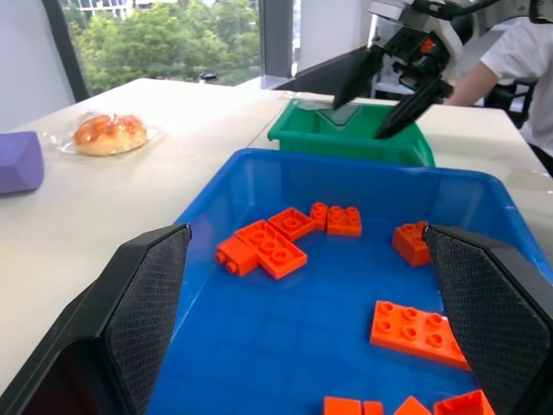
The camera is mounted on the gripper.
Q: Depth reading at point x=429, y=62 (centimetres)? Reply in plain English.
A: Approximately 29.1cm.
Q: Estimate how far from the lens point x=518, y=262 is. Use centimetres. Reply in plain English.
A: Depth: 7.0cm.
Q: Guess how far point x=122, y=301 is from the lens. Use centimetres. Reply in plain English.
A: Close to 6.1cm.
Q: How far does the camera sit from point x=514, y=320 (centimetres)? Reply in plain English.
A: About 6.3cm from the camera.
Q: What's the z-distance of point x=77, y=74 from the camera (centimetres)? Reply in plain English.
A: Looks like 79.5cm.
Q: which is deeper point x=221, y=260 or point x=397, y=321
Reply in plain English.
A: Point x=221, y=260 is further.
